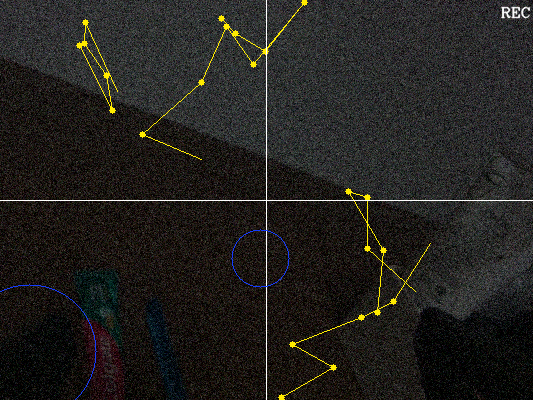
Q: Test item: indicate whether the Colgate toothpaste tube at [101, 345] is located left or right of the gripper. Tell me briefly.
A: It's left for the Colgate toothpaste tube at [101, 345].
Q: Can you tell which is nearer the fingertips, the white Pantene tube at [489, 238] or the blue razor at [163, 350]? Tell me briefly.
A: The blue razor is the nearer one.
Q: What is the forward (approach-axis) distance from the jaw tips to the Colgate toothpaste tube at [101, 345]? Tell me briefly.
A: Roughly 10.1 cm.
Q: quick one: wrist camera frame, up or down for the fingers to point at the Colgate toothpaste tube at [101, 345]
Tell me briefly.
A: Camera frame says down.
